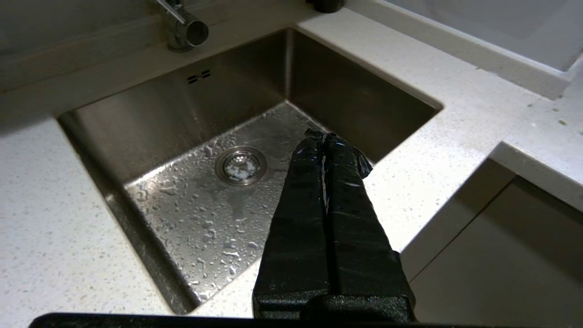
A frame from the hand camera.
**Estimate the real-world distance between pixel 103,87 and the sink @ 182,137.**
~18.0 cm

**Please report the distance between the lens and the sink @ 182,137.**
~65.0 cm

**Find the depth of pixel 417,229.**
~34.7 cm

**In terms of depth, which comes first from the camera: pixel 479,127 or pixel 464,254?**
pixel 479,127

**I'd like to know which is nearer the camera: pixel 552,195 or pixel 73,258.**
pixel 73,258

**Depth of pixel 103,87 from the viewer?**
~50.8 cm

